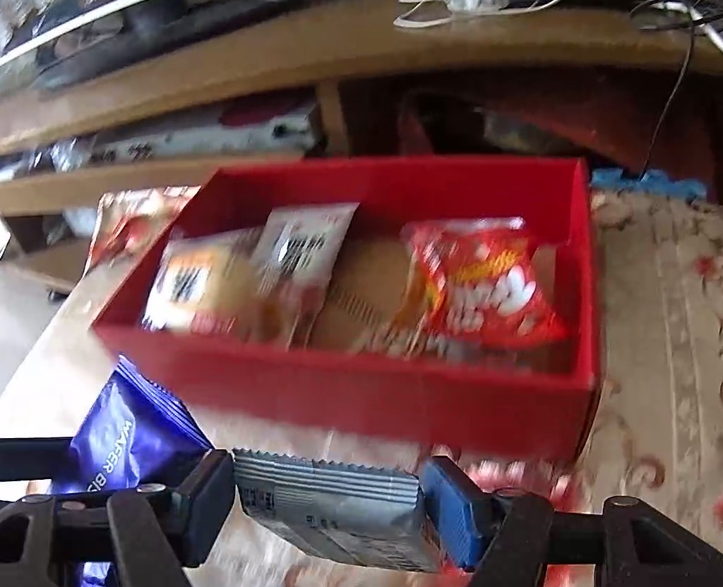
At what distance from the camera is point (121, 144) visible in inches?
22.29

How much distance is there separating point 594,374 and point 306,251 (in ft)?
0.745

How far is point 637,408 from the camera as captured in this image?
10.15 inches

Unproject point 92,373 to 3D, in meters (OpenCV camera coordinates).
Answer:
(-0.204, 0.058, 0.360)

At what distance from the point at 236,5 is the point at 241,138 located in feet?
0.987

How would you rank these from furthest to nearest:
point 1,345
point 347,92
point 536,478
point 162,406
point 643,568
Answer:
point 1,345 > point 347,92 > point 536,478 > point 162,406 > point 643,568

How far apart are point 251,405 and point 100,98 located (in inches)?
16.82

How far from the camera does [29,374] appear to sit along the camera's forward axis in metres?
0.375

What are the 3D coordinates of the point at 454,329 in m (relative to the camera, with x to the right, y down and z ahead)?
(0.047, 0.018, 0.263)

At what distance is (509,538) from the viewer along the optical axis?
76 mm

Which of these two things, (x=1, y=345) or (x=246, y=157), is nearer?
(x=246, y=157)

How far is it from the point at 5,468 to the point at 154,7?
0.772 m

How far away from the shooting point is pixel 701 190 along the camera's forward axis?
385 millimetres

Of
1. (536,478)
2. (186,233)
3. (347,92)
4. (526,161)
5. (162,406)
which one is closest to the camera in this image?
(162,406)

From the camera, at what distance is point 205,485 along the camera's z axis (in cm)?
10.7

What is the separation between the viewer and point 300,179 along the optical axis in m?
0.398

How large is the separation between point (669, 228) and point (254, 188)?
0.325 metres

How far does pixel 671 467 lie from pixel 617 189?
23.3cm

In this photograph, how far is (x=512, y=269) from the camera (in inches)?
11.03

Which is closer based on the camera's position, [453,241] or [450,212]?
[453,241]

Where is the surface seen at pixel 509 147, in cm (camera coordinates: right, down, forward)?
(15.0, -14.9, 50.7)

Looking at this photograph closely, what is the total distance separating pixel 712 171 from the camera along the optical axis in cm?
45.5

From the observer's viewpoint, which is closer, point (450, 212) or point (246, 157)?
point (450, 212)
